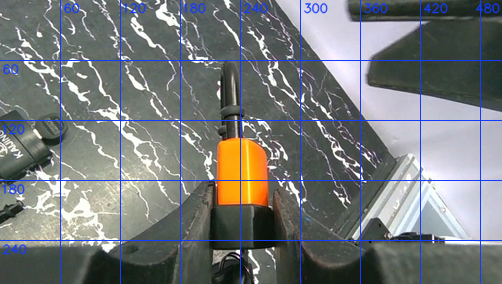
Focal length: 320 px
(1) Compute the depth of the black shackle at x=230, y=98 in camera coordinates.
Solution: 13.4 cm.
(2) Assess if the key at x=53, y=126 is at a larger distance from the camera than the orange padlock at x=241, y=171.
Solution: Yes.
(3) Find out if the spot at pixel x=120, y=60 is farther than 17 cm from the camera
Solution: Yes.
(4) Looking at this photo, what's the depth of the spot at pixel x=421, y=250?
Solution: 3.4 cm.
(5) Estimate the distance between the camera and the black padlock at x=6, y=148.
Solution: 30.3 cm.
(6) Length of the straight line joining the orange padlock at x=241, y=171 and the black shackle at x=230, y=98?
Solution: 3.3 cm.
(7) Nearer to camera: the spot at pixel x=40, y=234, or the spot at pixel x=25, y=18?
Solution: The spot at pixel x=40, y=234.
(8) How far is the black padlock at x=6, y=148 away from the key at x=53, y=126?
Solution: 4.8 cm.
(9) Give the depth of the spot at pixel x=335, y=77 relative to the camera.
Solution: 63.3 cm.
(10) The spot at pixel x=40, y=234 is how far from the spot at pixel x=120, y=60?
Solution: 23.2 cm.
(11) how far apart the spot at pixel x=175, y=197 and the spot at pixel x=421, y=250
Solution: 38.0 cm.
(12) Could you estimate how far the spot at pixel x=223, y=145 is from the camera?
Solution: 12.4 cm.
